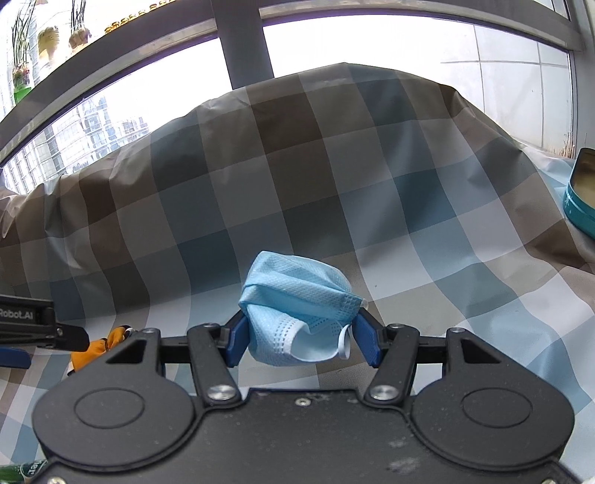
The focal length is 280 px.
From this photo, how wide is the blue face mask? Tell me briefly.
The real width of the blue face mask is roughly 5.3 cm.
